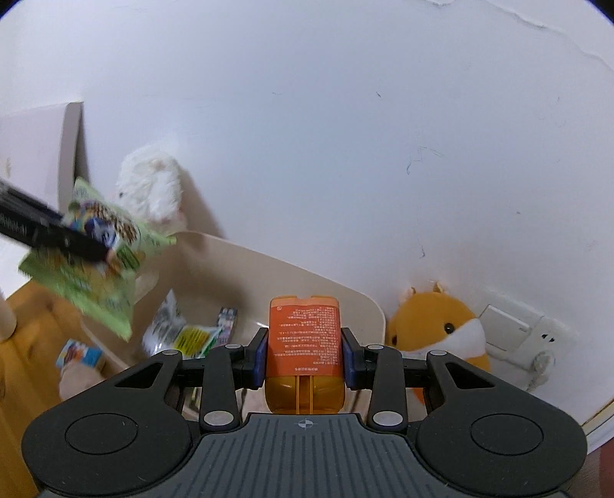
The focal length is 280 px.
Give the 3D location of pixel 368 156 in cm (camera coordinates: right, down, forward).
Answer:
(6.7, -11.1, 26.8)

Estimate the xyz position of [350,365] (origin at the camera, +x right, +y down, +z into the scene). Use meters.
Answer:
(0.017, 0.036, 0.096)

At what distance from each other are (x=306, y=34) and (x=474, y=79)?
17.0 centimetres

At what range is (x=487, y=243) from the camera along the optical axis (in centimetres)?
23.9

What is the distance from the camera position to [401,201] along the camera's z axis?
0.271 metres

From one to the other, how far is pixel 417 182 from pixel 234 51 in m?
0.245

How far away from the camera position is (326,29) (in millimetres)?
210

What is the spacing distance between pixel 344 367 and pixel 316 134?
0.812ft

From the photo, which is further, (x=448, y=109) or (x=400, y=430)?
(x=448, y=109)

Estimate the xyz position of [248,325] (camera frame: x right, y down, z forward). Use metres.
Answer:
(-0.078, 0.086, 0.393)

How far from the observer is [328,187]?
1.004ft

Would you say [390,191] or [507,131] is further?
[390,191]

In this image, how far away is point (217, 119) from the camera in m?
0.295

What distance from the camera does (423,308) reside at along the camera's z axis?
27.7cm

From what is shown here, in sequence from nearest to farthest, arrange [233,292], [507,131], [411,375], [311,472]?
[311,472] < [411,375] < [507,131] < [233,292]

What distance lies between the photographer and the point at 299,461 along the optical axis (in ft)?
0.144

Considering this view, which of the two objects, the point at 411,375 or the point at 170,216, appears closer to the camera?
the point at 411,375

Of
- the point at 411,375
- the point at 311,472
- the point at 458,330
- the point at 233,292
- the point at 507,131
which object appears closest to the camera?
the point at 311,472

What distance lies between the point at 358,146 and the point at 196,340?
10.77 inches

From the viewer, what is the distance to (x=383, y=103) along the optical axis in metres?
0.234

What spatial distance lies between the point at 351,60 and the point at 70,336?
1.688ft

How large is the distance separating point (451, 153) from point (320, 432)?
0.253m

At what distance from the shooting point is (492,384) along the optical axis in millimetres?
62
